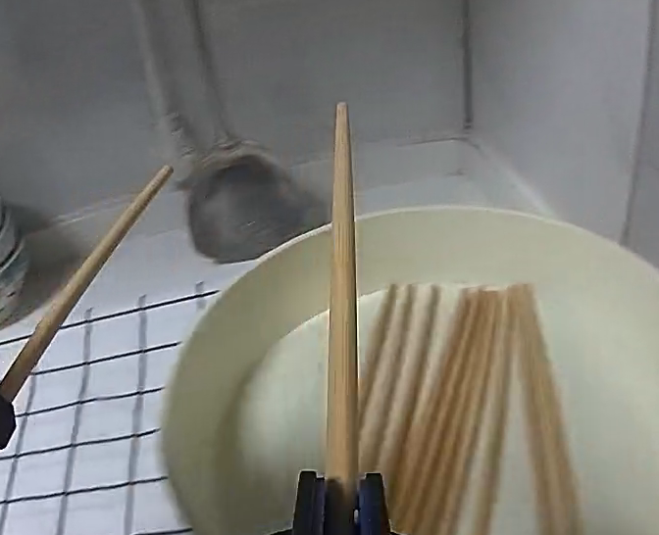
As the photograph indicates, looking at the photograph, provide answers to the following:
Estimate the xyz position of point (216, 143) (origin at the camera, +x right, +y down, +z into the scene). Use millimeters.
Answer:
(-94, -106, 496)

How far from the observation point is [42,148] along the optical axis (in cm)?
51.8

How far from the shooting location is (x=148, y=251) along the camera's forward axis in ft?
1.835

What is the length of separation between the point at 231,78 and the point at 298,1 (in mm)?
91

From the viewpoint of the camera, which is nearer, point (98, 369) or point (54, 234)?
point (98, 369)

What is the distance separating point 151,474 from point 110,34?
365 millimetres

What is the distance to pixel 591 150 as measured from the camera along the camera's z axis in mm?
367

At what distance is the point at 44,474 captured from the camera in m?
0.353

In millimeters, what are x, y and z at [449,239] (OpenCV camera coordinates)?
(81, -20, 403)

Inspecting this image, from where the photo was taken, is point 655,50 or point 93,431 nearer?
point 655,50

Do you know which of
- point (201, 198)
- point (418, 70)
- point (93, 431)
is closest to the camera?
point (93, 431)

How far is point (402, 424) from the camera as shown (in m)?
0.325

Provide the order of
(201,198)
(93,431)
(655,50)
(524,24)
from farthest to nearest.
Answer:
(201,198) > (524,24) > (93,431) > (655,50)

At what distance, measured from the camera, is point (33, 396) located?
1.355 feet

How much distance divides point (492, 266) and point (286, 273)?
13.9 centimetres

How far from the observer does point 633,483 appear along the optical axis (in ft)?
0.883

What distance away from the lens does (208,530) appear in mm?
244

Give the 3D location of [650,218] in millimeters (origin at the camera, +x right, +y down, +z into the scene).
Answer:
(202, -37, 344)

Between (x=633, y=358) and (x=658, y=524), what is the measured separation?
116 mm

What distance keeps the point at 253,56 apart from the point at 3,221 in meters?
0.263

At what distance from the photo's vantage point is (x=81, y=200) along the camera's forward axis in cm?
55.5

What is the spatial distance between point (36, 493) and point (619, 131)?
0.432 metres

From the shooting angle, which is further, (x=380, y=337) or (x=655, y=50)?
(x=380, y=337)
